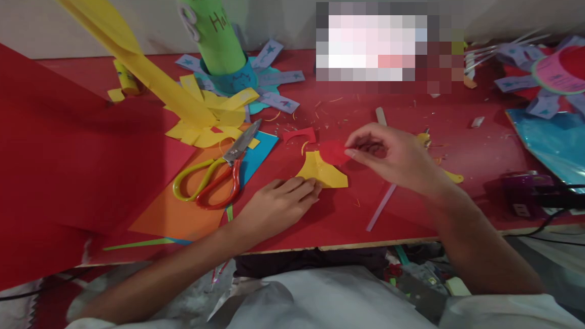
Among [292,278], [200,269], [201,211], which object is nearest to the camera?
[200,269]

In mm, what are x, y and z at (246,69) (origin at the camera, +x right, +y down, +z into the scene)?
(-84, -229, 312)

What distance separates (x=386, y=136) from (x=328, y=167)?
0.401ft

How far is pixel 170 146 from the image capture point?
30.8 centimetres

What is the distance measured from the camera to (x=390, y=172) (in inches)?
7.77

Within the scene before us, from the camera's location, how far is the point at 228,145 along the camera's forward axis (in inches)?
12.49

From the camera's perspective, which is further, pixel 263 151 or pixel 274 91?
pixel 274 91

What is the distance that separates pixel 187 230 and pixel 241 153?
0.661 feet

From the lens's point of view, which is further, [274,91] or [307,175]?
[274,91]

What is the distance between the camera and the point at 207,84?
0.360 m

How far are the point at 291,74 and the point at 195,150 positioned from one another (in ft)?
0.960

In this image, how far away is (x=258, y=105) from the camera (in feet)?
1.122

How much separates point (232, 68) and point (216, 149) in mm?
185

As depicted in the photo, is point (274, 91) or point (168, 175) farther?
point (274, 91)

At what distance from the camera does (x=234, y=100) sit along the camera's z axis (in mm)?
336

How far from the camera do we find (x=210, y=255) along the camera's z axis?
0.208m

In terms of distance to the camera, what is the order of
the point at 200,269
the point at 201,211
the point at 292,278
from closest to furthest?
the point at 200,269, the point at 201,211, the point at 292,278

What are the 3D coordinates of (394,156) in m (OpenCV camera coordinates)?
(0.124, -0.013, 0.196)

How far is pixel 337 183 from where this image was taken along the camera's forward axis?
28.5 cm

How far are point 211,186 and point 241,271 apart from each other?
32.1cm

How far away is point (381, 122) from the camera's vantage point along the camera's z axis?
0.335 meters

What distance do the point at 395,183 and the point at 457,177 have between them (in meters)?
0.185

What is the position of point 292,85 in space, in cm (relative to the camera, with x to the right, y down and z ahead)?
(0.1, -22.2, 36.2)
